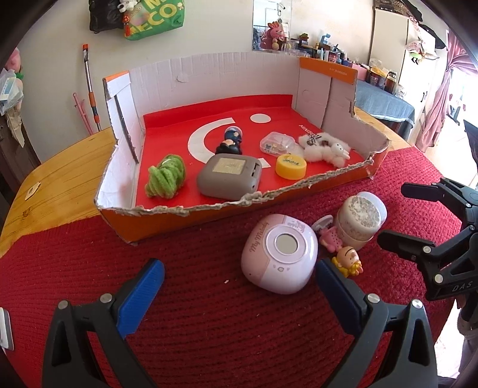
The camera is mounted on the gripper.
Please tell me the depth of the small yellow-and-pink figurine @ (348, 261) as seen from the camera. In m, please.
0.093

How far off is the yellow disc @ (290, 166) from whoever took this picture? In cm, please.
14.4

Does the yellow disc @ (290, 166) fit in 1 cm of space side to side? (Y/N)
N

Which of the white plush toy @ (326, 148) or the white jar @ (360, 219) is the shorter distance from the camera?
white jar

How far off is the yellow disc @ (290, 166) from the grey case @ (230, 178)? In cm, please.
5.4

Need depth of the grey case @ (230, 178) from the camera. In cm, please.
12.4

